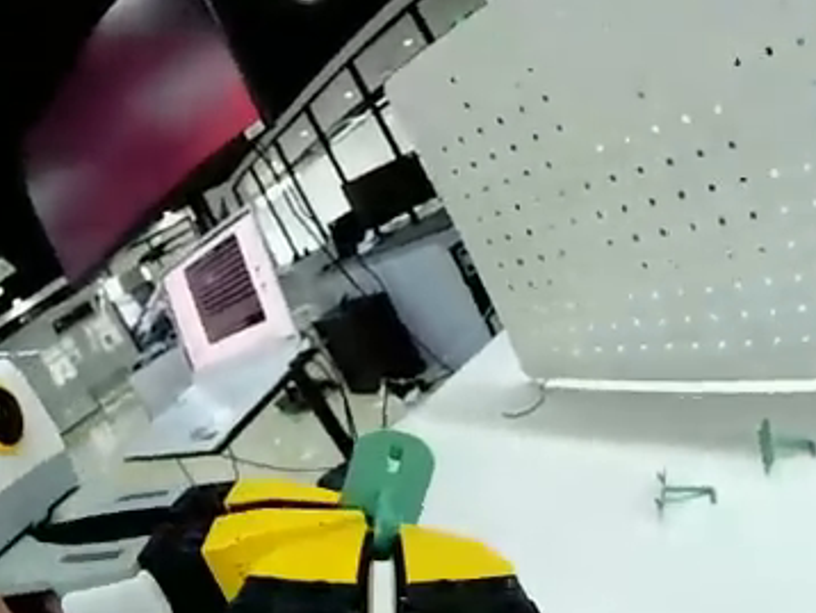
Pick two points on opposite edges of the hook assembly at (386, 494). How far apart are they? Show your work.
Real size ≈ 2.4 cm
Edge pixels: (343, 481), (422, 505)
Size in the image = √((422 - 343)² + (505 - 481)²) = 83 px
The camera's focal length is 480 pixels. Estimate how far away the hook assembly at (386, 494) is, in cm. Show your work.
Distance from the camera = focal length · real size / size in the image = 480 · 2.4 / 83 = 13.9 cm
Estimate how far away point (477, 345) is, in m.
2.409
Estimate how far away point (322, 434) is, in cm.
272.1
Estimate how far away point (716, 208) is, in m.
0.278
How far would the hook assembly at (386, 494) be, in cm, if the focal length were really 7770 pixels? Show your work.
Distance from the camera = focal length · real size / size in the image = 7770 · 2.4 / 83 = 224.7 cm
